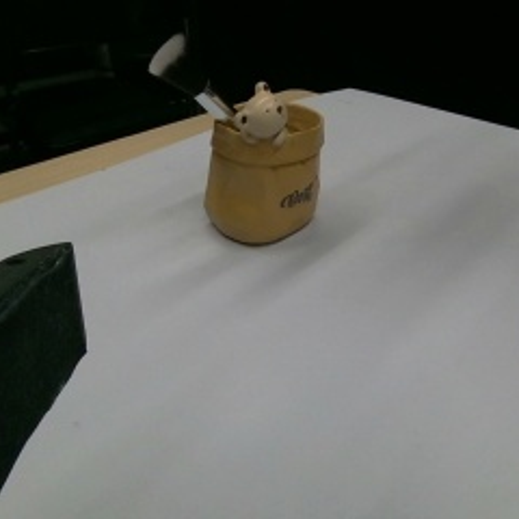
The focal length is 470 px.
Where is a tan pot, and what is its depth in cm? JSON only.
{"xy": [262, 178], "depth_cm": 29.8}
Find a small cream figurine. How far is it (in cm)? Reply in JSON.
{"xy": [258, 120], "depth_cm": 27.0}
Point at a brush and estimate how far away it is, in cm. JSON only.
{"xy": [176, 68], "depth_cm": 27.0}
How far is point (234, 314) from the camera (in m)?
0.267
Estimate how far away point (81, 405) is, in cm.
21.0
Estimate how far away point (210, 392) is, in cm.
22.0
